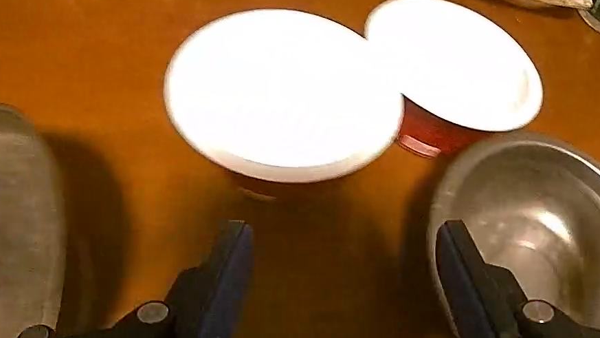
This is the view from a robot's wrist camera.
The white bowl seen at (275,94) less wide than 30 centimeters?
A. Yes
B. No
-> A
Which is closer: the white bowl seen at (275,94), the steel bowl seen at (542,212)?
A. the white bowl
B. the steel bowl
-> A
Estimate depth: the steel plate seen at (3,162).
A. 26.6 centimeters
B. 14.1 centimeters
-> B
